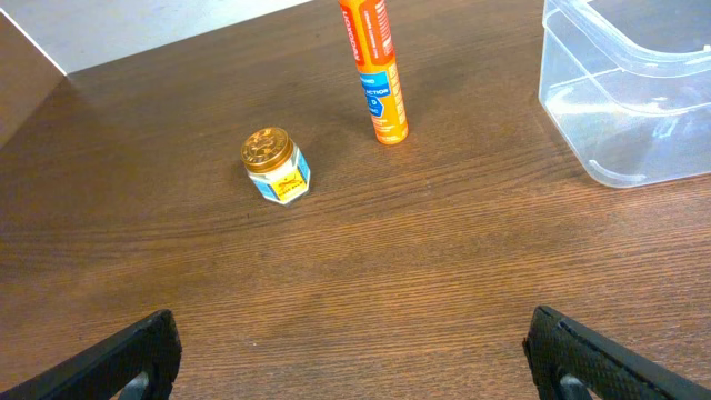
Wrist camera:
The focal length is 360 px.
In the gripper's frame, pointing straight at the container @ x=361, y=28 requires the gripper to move up.
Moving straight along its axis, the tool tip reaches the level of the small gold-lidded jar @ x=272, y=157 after 0.178 m.
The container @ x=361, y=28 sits 0.196 m from the gripper's fingertips.
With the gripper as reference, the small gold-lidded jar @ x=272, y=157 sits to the left.
